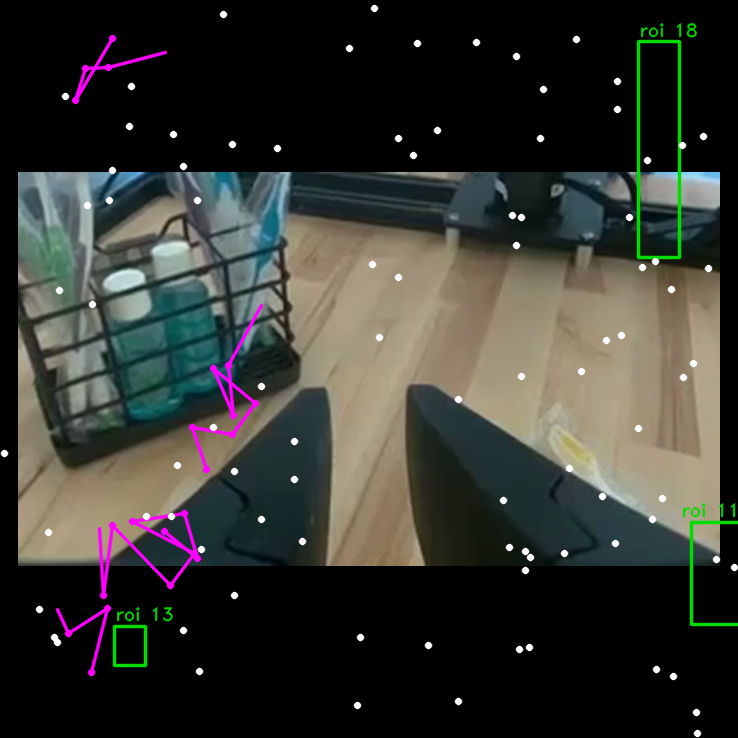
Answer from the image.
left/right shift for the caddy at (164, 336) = left 93 millimetres
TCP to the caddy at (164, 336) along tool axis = 262 millimetres
